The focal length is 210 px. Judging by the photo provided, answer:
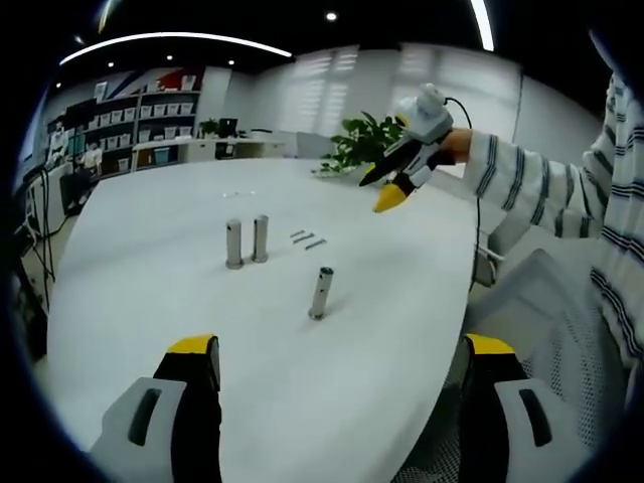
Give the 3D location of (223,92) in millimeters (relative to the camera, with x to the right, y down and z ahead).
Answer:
(-2837, -3906, 3768)

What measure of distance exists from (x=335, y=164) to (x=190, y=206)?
652mm

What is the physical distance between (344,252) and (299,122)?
3.813 meters

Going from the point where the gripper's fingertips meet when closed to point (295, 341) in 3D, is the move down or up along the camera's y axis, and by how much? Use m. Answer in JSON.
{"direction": "down", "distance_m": 0.035}

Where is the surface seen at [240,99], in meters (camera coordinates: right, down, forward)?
(-2.530, -3.923, 4.253)

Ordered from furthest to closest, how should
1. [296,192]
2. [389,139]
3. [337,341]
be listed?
[389,139]
[296,192]
[337,341]

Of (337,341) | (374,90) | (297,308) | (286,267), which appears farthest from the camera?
(374,90)

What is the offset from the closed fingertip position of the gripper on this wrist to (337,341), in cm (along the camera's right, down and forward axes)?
(-0.2, 4.0, 8.9)

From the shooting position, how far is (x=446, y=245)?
52.7 cm

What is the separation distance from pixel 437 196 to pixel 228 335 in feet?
4.817

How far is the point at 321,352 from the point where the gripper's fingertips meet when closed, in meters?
0.087

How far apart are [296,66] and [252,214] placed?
4.483 m

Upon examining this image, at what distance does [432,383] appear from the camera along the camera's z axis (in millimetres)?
169

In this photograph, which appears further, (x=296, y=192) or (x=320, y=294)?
(x=296, y=192)

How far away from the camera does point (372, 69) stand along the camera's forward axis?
227.2cm

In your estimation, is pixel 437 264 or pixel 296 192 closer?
pixel 437 264

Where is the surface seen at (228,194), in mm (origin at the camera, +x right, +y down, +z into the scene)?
(-287, -139, 508)

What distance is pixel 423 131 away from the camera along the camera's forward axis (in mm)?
236

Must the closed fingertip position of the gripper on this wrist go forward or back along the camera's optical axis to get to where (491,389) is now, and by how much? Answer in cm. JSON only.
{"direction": "back", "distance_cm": 6.5}

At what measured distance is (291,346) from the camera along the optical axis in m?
0.187

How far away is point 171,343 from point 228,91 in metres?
6.115

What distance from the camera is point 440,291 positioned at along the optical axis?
32.5 centimetres

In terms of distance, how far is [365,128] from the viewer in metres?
0.882

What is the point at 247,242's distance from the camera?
1.084 feet

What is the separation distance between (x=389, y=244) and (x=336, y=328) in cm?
26.9

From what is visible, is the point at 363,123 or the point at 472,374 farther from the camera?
the point at 363,123

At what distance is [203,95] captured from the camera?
3387 mm
